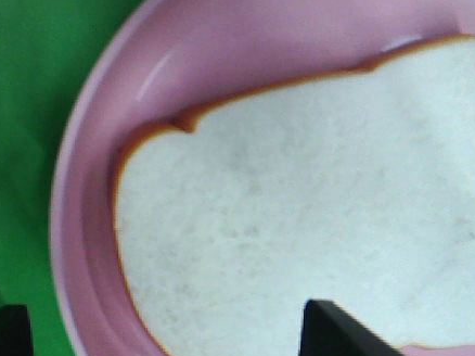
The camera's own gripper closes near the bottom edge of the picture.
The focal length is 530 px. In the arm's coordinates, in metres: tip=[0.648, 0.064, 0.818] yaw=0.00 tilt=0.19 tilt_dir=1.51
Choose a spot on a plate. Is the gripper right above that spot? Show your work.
Plate: pixel (225, 28)
Going straight down, the gripper lands at: (158, 261)
Gap right in the image ≈ 0.021 m
Gap up in the image ≈ 0.077 m
Image right, in the arm's axes = (cos(yaw), sin(yaw)) = (cos(0.00), sin(0.00)) = (1.000, 0.000)
Image up, in the arm's axes = (-sin(yaw), cos(yaw)) = (0.000, 1.000)
Move = gap right × image right + gap up × image up = 0.021 × (1.000, 0.000) + 0.077 × (0.000, 1.000) = (0.021, 0.077) m
Target = tip + move = (0.648, 0.064) + (0.021, 0.077) = (0.669, 0.141) m
Distance to move = √(0.021² + 0.077²) = 0.080 m
Lined up (within 0.02 m)? 0.080 ≥ 0.02, so no
